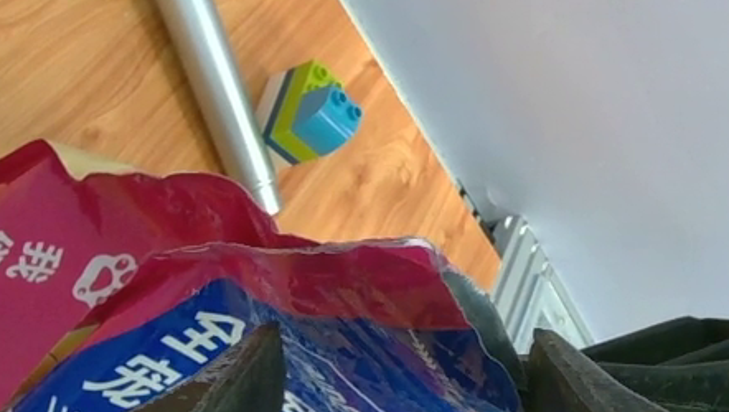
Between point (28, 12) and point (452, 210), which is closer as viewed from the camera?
point (28, 12)

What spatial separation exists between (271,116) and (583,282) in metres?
0.482

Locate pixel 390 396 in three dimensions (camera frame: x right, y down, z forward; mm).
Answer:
(6, 41, 152)

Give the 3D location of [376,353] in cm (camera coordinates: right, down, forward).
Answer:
(0.3, 3.1, 14.7)

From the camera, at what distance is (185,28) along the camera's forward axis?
1.499 ft

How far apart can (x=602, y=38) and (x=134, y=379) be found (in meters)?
0.545

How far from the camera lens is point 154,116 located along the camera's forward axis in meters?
0.458

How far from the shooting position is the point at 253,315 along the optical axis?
0.165 metres

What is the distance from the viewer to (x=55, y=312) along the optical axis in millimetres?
243

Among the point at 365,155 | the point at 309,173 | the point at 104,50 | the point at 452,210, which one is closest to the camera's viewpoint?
the point at 104,50

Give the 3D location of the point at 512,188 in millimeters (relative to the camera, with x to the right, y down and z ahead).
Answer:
(161, -18, 771)

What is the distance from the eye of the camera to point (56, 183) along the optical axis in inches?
10.46

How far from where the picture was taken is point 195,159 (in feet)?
1.565

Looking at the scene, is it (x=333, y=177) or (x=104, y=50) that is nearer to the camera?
(x=104, y=50)

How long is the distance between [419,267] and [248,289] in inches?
1.73

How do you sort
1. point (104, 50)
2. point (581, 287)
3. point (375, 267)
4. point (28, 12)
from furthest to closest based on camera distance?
point (581, 287), point (104, 50), point (28, 12), point (375, 267)

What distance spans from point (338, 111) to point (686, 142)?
0.360m

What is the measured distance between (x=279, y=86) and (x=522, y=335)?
39.7 centimetres

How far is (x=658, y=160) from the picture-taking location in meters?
0.673

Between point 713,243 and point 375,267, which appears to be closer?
point 375,267

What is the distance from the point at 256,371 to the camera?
0.118m

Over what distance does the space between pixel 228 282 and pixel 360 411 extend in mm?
42

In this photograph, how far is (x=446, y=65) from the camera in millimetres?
699
